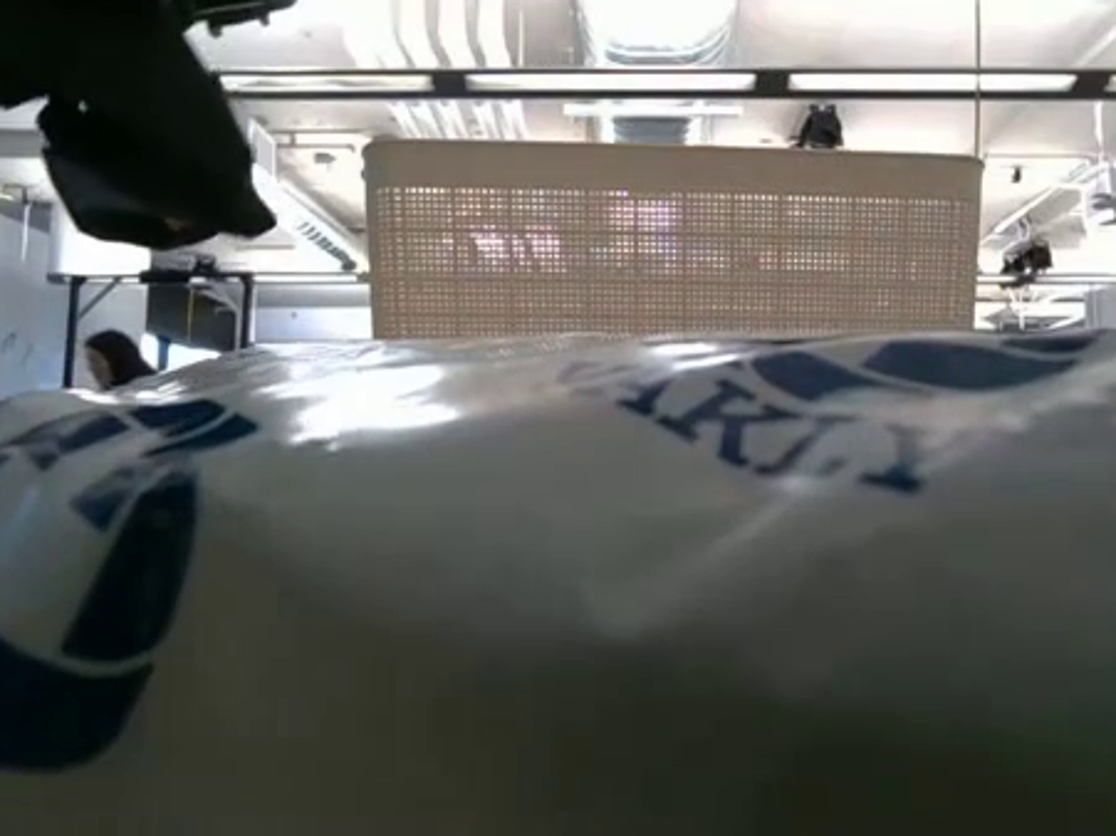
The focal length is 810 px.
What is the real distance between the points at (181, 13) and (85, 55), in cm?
9.5
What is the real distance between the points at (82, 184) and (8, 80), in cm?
3.9
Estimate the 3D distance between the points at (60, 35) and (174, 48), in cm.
2.5
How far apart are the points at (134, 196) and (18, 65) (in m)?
0.057
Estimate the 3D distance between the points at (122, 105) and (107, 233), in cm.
10.0
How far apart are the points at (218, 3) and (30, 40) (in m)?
0.098
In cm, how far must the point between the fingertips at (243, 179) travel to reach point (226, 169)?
2.3
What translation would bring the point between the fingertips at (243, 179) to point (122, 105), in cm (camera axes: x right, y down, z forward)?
-2.4, -1.5, -1.6
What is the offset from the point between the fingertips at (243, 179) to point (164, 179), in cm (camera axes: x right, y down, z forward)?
-3.0, -0.4, 1.4
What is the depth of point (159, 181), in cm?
23.7
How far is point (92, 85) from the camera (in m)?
0.207
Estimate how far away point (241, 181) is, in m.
0.238
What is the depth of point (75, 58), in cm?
20.2
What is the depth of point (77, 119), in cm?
25.4
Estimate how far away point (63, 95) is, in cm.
25.6
